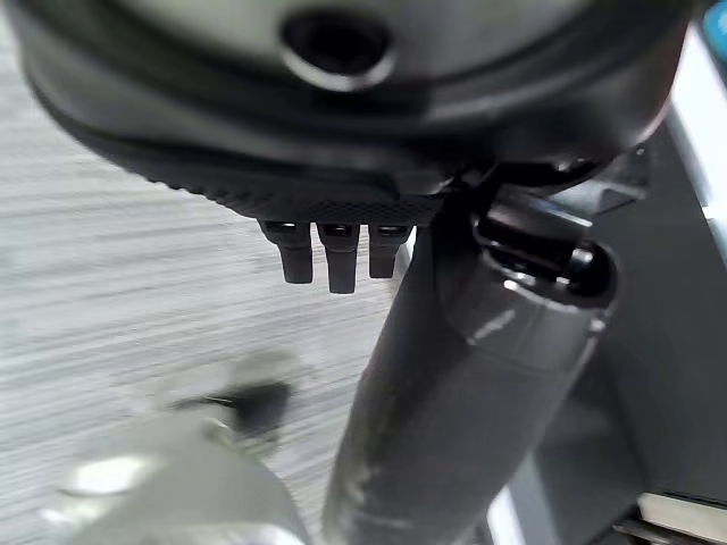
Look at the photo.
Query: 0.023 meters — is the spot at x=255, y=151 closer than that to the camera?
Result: No.
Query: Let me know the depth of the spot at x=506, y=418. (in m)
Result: About 0.070 meters.
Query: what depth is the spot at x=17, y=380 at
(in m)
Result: About 0.481 meters.
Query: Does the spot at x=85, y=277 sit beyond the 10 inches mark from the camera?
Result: Yes.
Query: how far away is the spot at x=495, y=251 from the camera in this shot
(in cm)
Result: About 6.2 centimeters.
